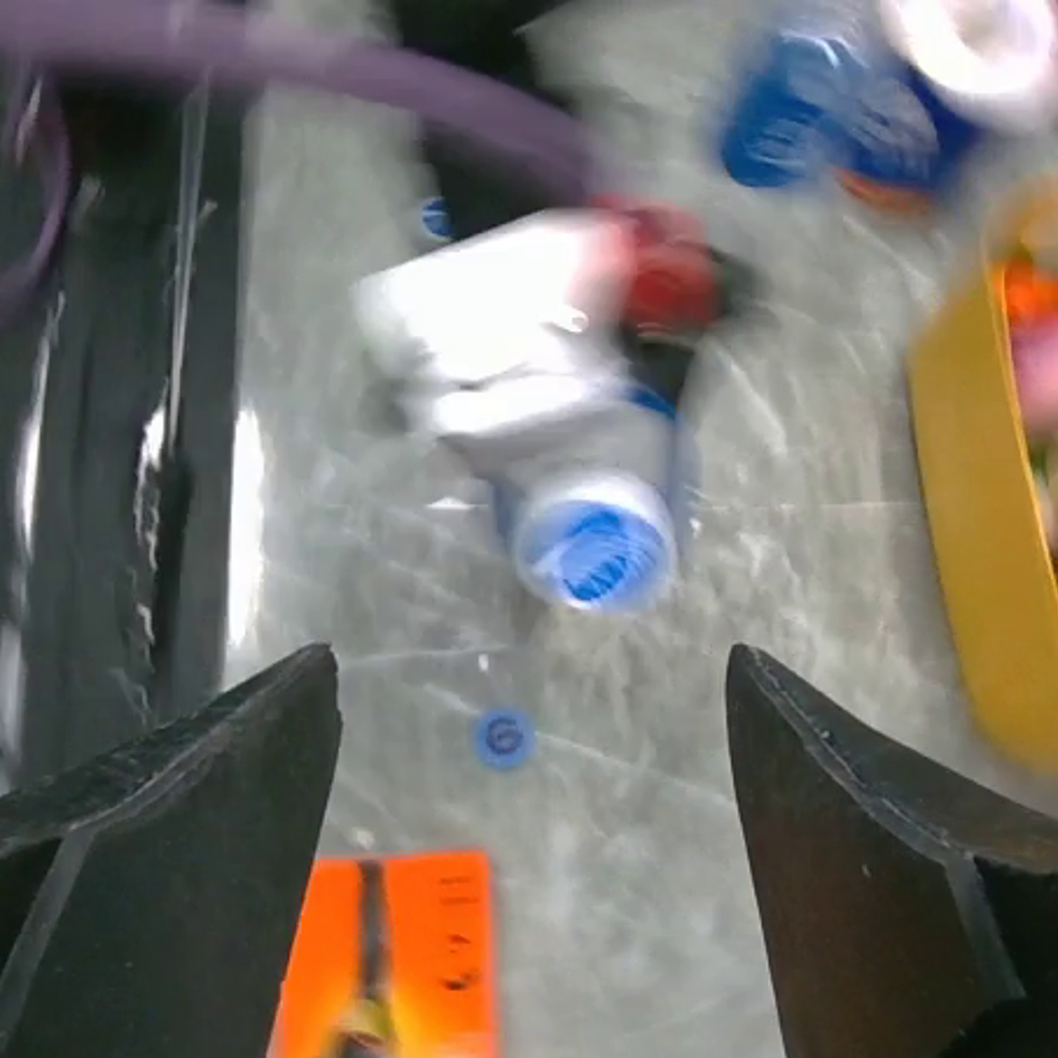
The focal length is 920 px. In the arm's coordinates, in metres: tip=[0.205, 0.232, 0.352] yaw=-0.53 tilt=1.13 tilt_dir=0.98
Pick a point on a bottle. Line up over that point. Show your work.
Bottle: at (811, 52)
Going straight down, the gripper lands at: (476, 749)
Error right in the image ≈ 0.131 m
Error up in the image ≈ 0.283 m
Image right, in the arm's axes = (cos(yaw), sin(yaw)) = (cos(-0.53), sin(-0.53)) = (0.863, -0.506)
Image up, in the arm's axes = (-sin(yaw), cos(yaw)) = (0.506, 0.863)
Move = error right × image right + error up × image up = 0.131 × (0.863, -0.506) + 0.283 × (0.506, 0.863) = (0.256, 0.178) m
Goal = tip + move = (0.205, 0.232) + (0.256, 0.178) = (0.461, 0.410) m
Length of the move = √(0.256² + 0.178²) = 0.312 m
Already lined up (within 0.02 m)? 0.312 ≥ 0.02, so no
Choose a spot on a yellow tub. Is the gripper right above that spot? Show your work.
Yellow tub: at (1024, 678)
Going straight down, the gripper lands at: (476, 749)
Error right in the image ≈ 0.264 m
Error up in the image ≈ 0.032 m
Image right, in the arm's axes = (cos(yaw), sin(yaw)) = (cos(-0.53), sin(-0.53)) = (0.863, -0.506)
Image up, in the arm's axes = (-sin(yaw), cos(yaw)) = (0.506, 0.863)
Move = error right × image right + error up × image up = 0.264 × (0.863, -0.506) + 0.032 × (0.506, 0.863) = (0.244, -0.106) m
Goal = tip + move = (0.205, 0.232) + (0.244, -0.106) = (0.449, 0.126) m
Length of the move = √(0.244² + (-0.106)²) = 0.266 m
Lined up (within 0.02 m)? 0.266 ≥ 0.02, so no
